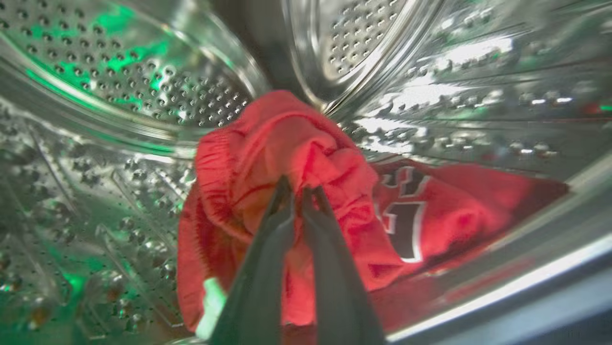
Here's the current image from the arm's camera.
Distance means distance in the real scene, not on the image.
Query: How long would a straight line from point (x=520, y=12) to point (x=482, y=258) be?
Result: 252 mm
Query: Compare the depth of point (x=415, y=322) and point (x=218, y=106); which is closer to the camera?
Result: point (x=415, y=322)
Query: Give me the depth of point (x=396, y=208).
Result: 195 mm
Query: Are the camera and point (x=520, y=12) more than 510 mm apart? True or false?
Result: false
Query: is point (x=482, y=258) behind point (x=351, y=127) depth-wise
True or false?
Result: false
Query: camera to point (x=137, y=25) distance pls
Result: 259 mm
